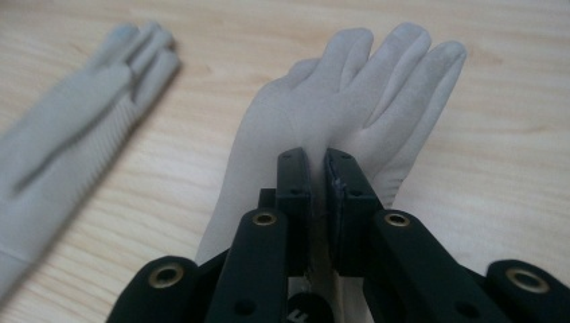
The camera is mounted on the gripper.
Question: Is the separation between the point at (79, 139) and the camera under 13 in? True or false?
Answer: True.

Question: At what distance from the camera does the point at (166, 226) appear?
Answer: Approx. 16.0 cm.

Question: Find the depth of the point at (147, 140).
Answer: Approx. 19.4 cm.

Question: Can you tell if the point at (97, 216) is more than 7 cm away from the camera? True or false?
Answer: True.

